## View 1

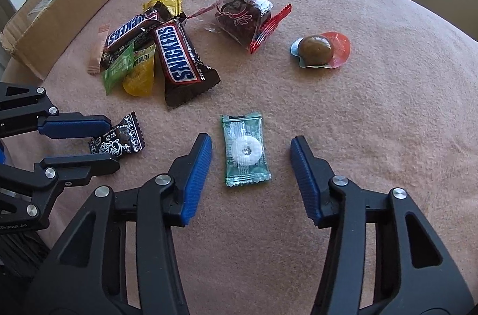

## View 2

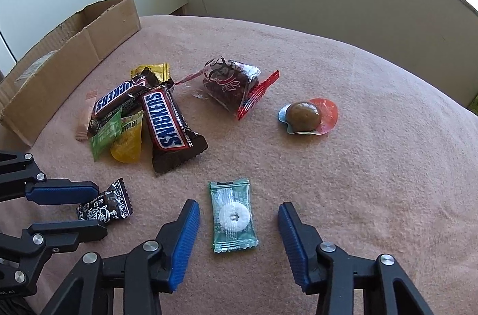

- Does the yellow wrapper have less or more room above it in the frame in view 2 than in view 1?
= more
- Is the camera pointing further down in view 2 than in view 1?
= no
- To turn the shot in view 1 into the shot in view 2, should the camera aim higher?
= yes
